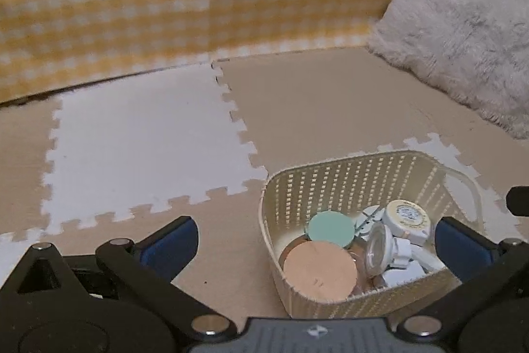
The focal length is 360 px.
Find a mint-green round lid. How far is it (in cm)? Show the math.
Pixel: (331, 228)
Opposite edges: (308, 222), (355, 233)
Size in pixels = sqrt((355 - 308)**2 + (233 - 222)**2) = 48 px
Real size ~ 4.9 cm
Distance = focal length * real size / size in pixels = 360 * 4.9 / 48 = 36.8 cm
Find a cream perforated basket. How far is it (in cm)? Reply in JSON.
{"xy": [367, 179], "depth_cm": 37.3}
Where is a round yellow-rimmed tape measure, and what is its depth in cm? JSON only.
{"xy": [406, 214], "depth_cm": 36.7}
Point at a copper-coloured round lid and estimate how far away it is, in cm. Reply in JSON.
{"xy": [320, 272], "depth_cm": 30.3}
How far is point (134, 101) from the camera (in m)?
0.511
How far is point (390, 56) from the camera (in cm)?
67.4
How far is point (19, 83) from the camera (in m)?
0.443
